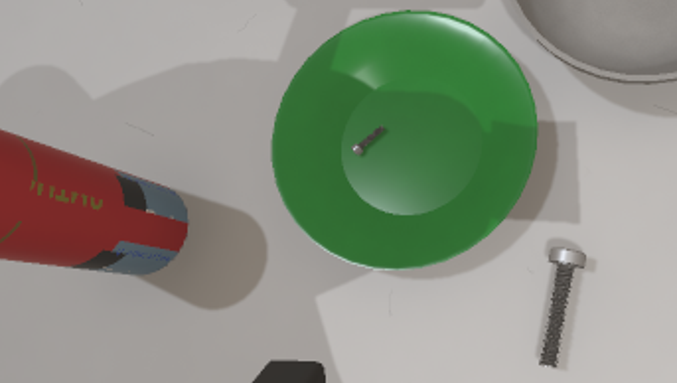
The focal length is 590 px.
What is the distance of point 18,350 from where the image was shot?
0.40 m

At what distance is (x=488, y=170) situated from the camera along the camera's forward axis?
0.31 m

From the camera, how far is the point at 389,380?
12.23 inches

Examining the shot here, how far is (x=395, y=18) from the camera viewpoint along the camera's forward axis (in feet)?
1.10

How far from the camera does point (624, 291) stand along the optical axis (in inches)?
10.67

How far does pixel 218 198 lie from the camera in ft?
1.23

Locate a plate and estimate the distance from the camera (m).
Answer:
[423,149], 0.328 m

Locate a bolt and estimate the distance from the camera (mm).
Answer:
(559, 299), 272 mm
